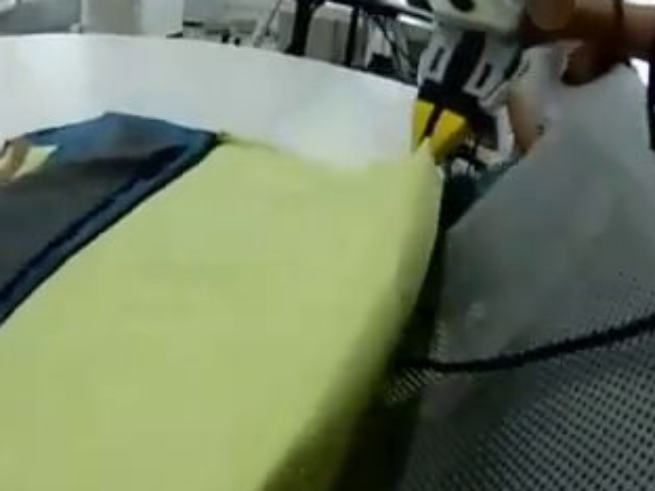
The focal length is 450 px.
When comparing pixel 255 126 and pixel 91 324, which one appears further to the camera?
pixel 255 126

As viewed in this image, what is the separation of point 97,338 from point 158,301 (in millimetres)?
41

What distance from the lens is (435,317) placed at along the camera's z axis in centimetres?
26.0

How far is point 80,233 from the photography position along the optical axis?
0.264 meters

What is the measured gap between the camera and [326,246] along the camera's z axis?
29.2 cm

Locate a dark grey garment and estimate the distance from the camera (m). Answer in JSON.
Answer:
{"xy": [22, 229], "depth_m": 0.256}

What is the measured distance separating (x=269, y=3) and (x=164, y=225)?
223.4 centimetres

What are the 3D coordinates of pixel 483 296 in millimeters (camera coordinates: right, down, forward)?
(87, 25, 234)

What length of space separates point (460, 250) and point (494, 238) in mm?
31

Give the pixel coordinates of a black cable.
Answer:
[578,334]

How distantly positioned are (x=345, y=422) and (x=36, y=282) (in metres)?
0.200

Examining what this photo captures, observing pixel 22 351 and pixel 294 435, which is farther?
pixel 22 351

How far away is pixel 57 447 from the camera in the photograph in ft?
0.491

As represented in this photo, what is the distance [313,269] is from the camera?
270mm

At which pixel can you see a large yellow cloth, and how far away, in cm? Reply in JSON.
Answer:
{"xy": [179, 334], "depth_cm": 21.4}

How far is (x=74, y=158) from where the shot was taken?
333 mm

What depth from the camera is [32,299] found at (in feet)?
0.699

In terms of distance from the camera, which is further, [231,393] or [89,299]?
[89,299]

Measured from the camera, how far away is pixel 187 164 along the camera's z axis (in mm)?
365

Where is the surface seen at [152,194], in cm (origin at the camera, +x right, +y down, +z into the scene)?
(-13.2, -4.3, 32.3)
